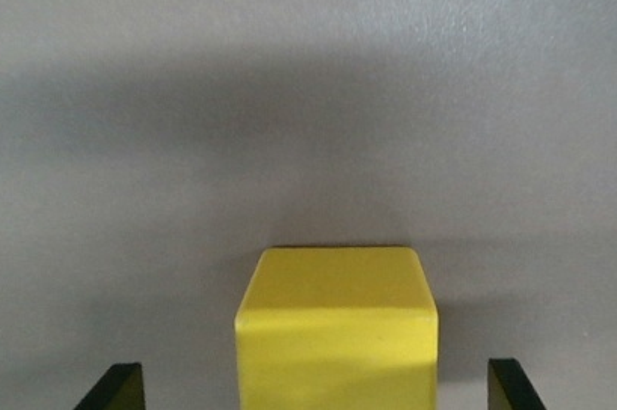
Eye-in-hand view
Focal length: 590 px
The side-to-side move that centers the gripper on the block at x=337, y=386 is 0.6 centimeters right.
